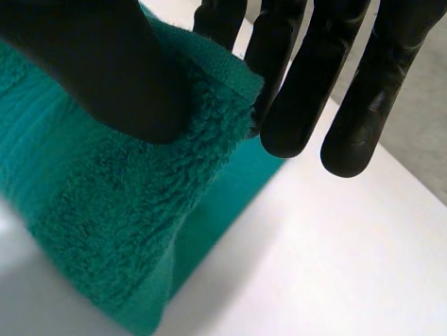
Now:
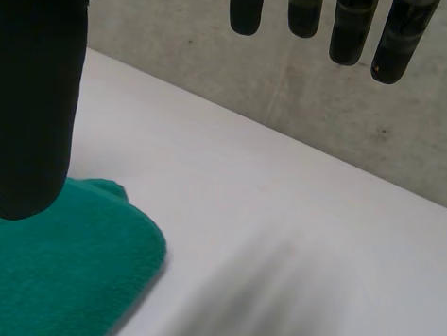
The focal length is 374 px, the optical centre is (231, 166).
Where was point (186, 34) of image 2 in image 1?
out of view
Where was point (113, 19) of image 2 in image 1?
out of view
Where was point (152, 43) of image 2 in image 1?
out of view
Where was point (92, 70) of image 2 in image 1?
out of view
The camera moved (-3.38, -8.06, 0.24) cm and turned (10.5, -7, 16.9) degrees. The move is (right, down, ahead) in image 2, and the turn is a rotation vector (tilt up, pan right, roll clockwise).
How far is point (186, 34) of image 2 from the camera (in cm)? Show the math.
Same point in image 1: out of view, so can't triangulate
Estimated depth ≈ 76.6 cm
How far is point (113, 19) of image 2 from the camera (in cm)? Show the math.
Same point in image 1: out of view, so can't triangulate
Estimated depth ≈ 84.7 cm
